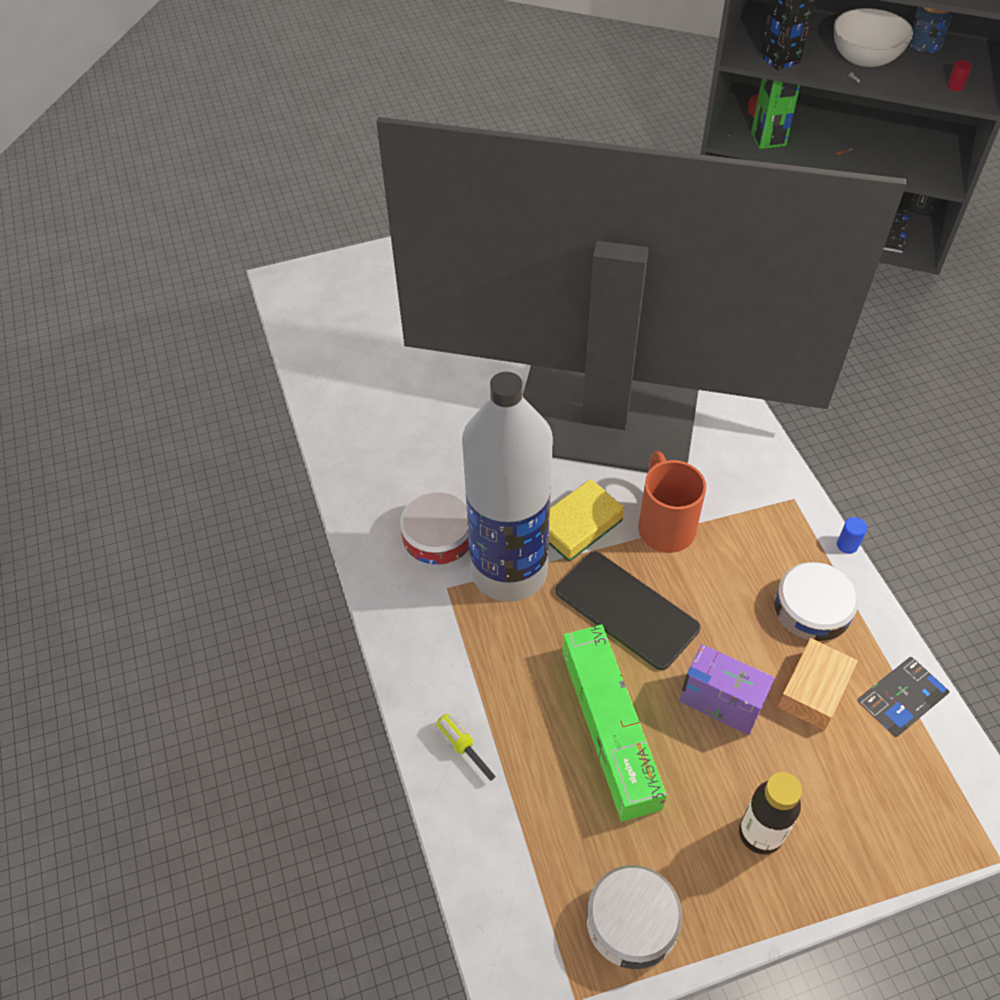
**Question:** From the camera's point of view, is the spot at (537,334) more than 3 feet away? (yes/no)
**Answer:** yes

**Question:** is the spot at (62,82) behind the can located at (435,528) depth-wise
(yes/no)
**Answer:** yes

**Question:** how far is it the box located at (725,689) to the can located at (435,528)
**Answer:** about 1.2 feet

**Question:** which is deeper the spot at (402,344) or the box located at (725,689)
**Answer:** the spot at (402,344)

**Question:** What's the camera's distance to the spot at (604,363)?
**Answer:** about 4.1 feet

